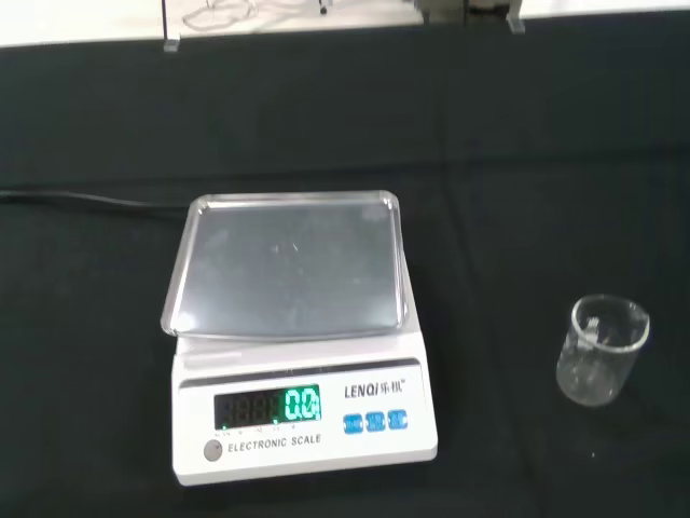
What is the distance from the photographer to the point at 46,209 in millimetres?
685

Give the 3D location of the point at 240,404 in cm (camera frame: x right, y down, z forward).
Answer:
(-7.6, 10.2, 46.9)

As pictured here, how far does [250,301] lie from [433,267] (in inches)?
7.70

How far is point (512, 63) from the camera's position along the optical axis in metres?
0.88

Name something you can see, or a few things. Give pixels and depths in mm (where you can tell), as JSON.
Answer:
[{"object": "scale", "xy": [297, 336], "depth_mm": 483}, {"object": "beaker", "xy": [601, 349]}]

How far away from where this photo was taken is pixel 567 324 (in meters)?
0.57

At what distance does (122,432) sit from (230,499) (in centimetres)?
10.3

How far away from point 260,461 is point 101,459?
125 mm

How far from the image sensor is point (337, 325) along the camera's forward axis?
48.8cm

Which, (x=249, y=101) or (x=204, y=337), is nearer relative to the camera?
(x=204, y=337)

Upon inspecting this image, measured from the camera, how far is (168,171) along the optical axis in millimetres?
729

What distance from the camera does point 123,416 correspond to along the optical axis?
1.685 ft

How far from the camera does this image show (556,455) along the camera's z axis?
1.591 feet

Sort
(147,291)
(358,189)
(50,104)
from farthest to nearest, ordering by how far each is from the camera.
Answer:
1. (50,104)
2. (358,189)
3. (147,291)

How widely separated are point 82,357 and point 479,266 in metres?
0.36

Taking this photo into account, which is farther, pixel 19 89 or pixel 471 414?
pixel 19 89

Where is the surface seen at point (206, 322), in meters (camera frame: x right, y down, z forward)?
(-0.105, 0.046, 0.491)

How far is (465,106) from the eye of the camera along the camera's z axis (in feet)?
2.66
